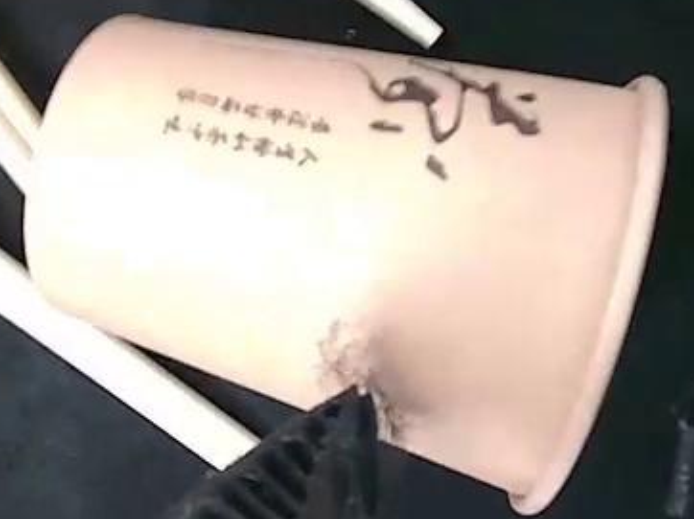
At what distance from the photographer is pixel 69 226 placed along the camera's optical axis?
15.6cm

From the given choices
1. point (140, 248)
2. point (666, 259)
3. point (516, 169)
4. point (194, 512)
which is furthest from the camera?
point (666, 259)

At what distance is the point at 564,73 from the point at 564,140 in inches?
1.99

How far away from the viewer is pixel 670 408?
0.626ft

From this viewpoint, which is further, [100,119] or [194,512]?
[100,119]

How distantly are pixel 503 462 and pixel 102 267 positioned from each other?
0.08 meters

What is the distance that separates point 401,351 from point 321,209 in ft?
0.08

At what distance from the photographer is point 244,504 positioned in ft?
0.35

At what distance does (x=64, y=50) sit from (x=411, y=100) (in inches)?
3.12

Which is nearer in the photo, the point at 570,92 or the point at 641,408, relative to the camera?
the point at 570,92

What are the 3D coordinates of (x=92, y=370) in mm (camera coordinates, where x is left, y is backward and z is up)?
(56, -199, -25)

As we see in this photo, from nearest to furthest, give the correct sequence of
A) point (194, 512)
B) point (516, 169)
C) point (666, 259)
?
point (194, 512) → point (516, 169) → point (666, 259)

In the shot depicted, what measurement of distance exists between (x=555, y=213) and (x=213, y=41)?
70mm

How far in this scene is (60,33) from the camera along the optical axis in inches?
6.97

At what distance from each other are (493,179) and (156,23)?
74 mm

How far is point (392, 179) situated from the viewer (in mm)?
132

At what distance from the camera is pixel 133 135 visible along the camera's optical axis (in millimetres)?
149

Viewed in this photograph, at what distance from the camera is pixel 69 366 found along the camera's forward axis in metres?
0.20

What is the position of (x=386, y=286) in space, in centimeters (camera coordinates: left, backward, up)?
(-0.6, -13.3, -0.4)

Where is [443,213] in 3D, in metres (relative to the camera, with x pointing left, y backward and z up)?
(-0.014, -0.128, 0.007)

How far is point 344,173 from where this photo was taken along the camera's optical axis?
135mm

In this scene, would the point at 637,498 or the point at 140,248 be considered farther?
the point at 637,498

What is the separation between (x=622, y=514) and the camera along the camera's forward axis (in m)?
0.20
